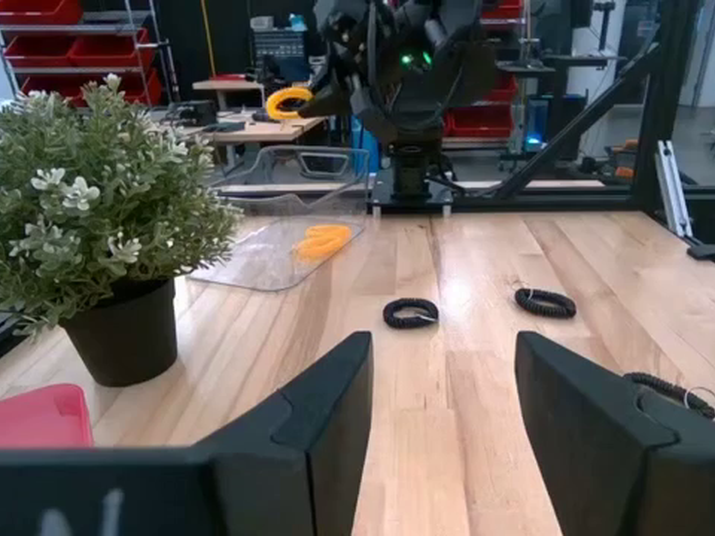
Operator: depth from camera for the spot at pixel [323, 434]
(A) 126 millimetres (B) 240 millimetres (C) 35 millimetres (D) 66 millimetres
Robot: D
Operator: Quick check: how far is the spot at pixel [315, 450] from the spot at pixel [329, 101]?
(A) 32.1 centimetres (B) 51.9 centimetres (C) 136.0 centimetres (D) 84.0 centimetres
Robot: B
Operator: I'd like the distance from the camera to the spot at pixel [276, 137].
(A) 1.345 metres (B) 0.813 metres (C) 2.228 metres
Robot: C
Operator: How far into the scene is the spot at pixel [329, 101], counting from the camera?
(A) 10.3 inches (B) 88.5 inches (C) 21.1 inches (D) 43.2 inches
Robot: C
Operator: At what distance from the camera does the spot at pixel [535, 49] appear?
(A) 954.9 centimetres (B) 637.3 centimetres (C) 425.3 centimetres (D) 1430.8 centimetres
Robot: C
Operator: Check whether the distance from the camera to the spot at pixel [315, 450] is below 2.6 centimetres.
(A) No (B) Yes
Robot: A
